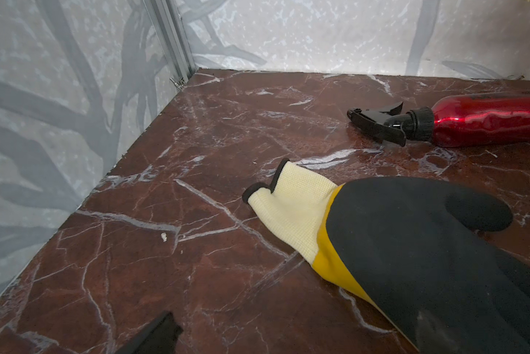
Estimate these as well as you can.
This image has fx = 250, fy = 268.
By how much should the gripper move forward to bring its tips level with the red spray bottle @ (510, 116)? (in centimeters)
17.3 cm

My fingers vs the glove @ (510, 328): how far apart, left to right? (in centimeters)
11.4 cm right

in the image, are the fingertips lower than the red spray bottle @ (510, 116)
yes

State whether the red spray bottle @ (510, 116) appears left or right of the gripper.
right

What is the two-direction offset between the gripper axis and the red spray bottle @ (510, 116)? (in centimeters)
20.4 cm right / 3.6 cm up

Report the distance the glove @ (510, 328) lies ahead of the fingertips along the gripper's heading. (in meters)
0.021 m

